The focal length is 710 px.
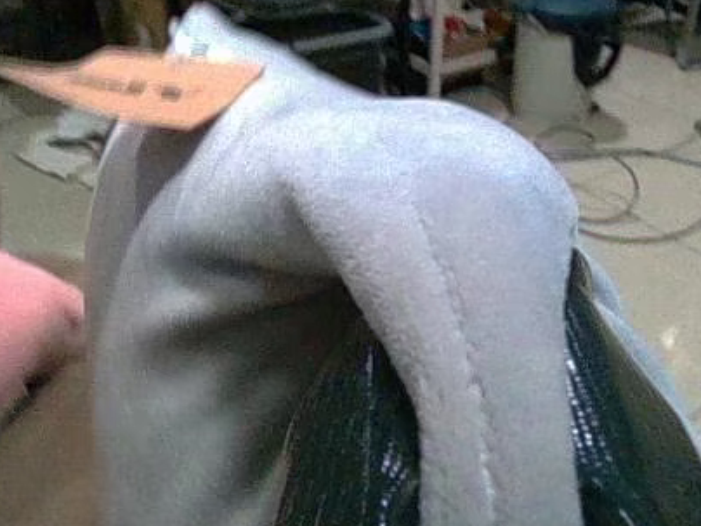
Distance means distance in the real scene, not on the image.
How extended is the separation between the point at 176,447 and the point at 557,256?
6.2 centimetres

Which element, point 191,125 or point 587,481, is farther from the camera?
point 191,125

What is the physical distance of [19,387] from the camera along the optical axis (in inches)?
19.25

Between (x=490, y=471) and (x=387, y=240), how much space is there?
0.022 m

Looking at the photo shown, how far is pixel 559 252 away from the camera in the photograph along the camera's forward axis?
2.67 inches

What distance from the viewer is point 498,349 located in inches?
2.39

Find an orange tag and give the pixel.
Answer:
(129, 87)

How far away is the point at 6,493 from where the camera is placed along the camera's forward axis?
1.490 feet

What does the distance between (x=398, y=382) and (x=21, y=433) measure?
489mm

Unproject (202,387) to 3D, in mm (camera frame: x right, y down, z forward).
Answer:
(-20, 17, 100)

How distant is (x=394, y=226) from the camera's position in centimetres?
6.6

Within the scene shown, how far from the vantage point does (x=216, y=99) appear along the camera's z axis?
12.1 centimetres

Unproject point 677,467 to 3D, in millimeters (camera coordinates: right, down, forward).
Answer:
(28, 18, 61)

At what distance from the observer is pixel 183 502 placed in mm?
103

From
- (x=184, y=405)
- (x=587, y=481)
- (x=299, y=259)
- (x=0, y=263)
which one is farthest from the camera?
(x=0, y=263)

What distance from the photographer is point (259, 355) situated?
0.096m

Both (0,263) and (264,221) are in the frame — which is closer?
(264,221)
